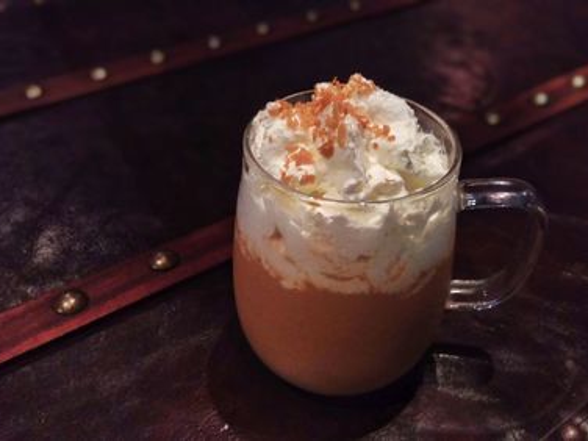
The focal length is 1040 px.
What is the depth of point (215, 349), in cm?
42.5
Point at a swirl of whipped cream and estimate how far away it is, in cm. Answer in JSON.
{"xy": [346, 171], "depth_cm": 36.2}
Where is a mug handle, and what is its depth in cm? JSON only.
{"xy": [521, 252], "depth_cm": 41.6}
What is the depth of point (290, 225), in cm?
36.0
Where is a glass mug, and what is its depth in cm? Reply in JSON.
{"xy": [362, 269], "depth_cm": 36.2}
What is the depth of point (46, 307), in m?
0.434
